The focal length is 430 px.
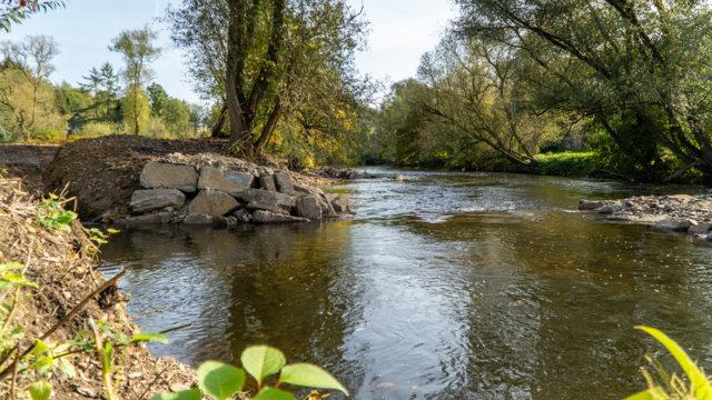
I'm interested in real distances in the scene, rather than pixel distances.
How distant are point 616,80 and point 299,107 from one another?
12.7 meters

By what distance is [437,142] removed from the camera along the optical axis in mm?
36969

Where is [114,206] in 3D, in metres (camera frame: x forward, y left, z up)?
(11.56, 6.57, -0.17)

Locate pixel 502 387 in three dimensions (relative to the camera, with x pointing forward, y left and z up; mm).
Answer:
(3352, -1152, -1476)

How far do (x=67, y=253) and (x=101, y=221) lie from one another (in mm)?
9540

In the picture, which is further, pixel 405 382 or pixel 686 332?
pixel 686 332

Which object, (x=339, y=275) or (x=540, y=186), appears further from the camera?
(x=540, y=186)

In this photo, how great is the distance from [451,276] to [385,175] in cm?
2528

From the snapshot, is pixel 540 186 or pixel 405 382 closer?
pixel 405 382

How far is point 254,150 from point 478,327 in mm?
15033

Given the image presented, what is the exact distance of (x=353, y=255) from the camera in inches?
308

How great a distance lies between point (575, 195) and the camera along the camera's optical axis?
17234 mm

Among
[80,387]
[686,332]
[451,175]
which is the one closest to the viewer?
[80,387]

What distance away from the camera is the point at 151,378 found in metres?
2.56

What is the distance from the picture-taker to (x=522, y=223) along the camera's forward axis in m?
10.9

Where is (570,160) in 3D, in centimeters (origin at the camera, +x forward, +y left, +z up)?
(2980, -1499, 276)

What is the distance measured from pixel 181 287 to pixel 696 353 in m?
5.79

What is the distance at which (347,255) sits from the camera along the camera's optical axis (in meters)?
7.82

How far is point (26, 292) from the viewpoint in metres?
2.08

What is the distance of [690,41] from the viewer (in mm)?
15383

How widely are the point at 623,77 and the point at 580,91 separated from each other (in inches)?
71.0

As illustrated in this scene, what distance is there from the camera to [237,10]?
15492 millimetres

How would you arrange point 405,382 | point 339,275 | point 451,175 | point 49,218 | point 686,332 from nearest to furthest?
point 49,218
point 405,382
point 686,332
point 339,275
point 451,175
